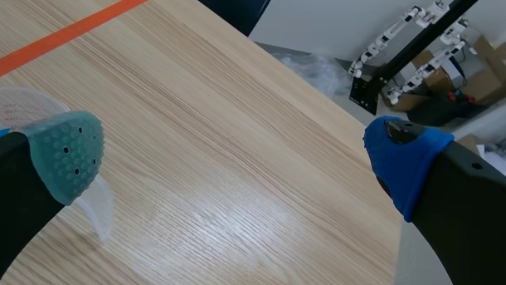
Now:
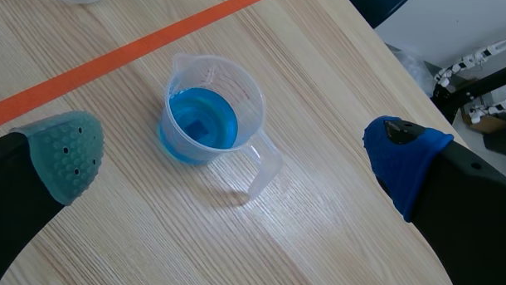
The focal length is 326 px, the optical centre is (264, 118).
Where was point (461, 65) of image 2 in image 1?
[367, 54]
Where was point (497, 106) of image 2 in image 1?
[408, 84]
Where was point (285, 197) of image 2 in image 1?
[152, 224]
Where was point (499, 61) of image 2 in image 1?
[398, 43]
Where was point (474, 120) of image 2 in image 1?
[393, 102]
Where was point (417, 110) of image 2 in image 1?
[300, 99]
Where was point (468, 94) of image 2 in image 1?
[381, 79]
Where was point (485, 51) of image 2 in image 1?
[383, 37]
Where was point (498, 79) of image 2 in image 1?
[402, 59]
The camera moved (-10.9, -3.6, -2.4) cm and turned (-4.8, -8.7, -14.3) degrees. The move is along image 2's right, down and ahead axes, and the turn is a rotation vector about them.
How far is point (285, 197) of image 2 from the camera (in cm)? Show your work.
Same point in image 1: (152, 224)
Lens distortion: small
Corrected for the turn = (152, 224) rotated by (4.8, 8.7, 14.3) degrees = (188, 168)
Disparity in x = 188 - 285 = -97 px
Pixels from centre = 188 - 264 = -76 px
Depth = (focal length * move right - pixels from centre * move ahead) / disparity = (326 * (-10.9) - (-76) * (-2.4)) / (-97) = (-3553.4 - 182.4) / (-97) = -3735.8 / (-97) = 38.5 cm
